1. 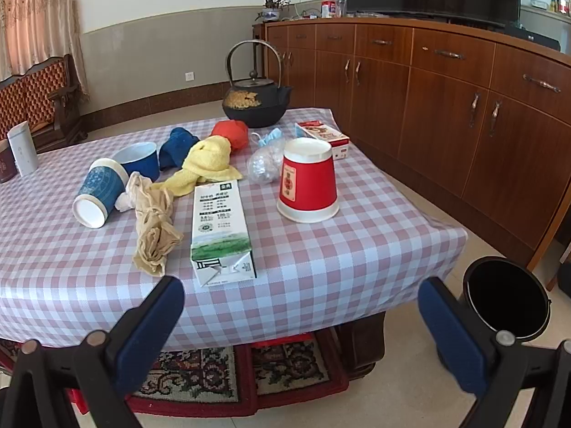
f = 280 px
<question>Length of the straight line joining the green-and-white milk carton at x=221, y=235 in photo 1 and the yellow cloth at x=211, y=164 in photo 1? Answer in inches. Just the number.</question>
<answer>6.6</answer>
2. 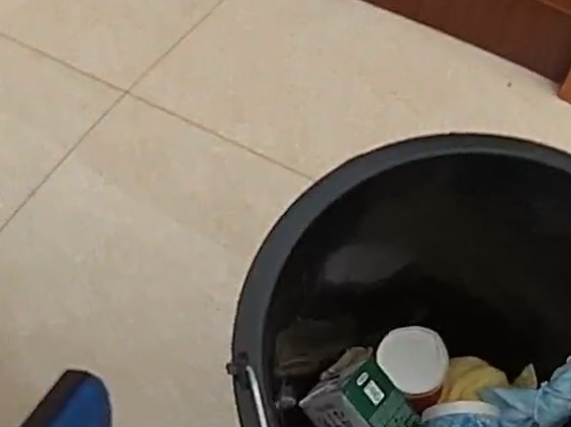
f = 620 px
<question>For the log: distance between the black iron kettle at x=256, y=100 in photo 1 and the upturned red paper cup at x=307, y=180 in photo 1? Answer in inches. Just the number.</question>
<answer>12.3</answer>
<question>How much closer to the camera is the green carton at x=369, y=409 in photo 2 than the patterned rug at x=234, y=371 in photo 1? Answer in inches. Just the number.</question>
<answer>3.1</answer>
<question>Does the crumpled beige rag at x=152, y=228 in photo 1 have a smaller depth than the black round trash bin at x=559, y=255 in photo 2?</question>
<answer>Yes.</answer>
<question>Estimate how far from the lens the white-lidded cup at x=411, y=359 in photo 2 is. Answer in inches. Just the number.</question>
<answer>16.6</answer>
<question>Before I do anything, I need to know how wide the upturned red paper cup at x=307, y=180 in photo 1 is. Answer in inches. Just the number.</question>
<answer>2.5</answer>
